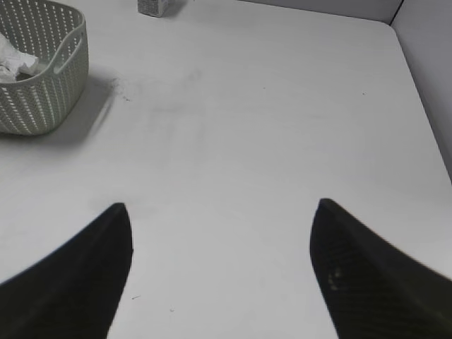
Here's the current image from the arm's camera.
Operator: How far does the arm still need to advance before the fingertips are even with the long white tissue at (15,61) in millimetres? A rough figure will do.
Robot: about 364 millimeters
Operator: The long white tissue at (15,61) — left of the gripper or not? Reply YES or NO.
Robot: YES
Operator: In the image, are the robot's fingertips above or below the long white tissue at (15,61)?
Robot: below
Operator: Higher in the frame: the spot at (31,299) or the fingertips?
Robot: the fingertips
